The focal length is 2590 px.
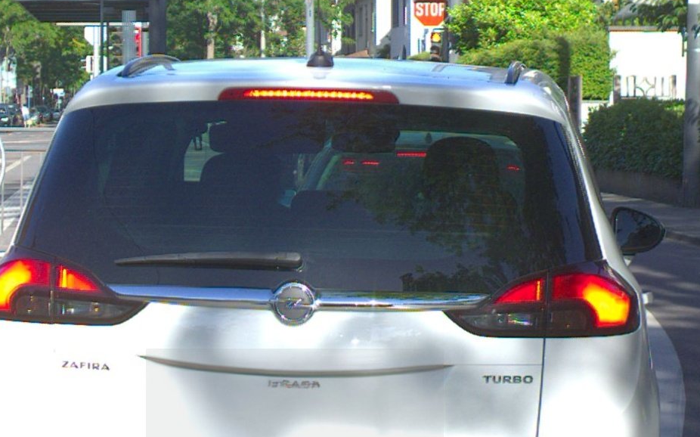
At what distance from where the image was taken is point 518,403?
20.5ft

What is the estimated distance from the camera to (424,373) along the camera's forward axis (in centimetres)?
625

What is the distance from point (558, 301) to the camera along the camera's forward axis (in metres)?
6.28

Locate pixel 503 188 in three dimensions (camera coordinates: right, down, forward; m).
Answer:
(0.37, -0.07, 6.33)

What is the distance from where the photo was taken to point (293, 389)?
250 inches

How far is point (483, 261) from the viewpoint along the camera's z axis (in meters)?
6.29

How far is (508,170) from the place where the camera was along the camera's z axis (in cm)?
637

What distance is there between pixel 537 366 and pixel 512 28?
50.8 m

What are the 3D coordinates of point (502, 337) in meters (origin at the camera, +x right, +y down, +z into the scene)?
(0.37, 0.28, 6.29)

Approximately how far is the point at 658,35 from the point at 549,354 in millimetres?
40182

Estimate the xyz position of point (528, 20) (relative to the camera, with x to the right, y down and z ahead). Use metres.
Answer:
(3.90, -4.29, 56.55)

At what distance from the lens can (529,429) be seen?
6.28 meters

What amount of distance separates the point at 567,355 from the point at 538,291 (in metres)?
0.17

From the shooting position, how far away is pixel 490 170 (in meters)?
6.34

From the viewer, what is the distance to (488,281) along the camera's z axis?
6.43 metres
